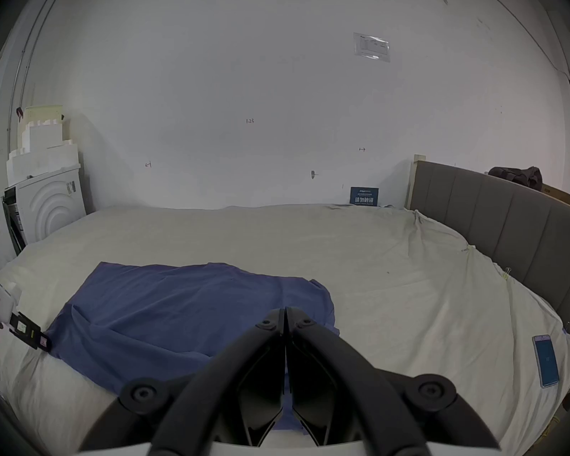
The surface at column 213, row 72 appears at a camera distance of 33 in.
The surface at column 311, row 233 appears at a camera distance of 29 in.
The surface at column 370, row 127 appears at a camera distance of 38 in.
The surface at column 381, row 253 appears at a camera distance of 23 in.
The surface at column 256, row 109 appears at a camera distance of 37 in.
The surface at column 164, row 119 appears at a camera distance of 36 in.
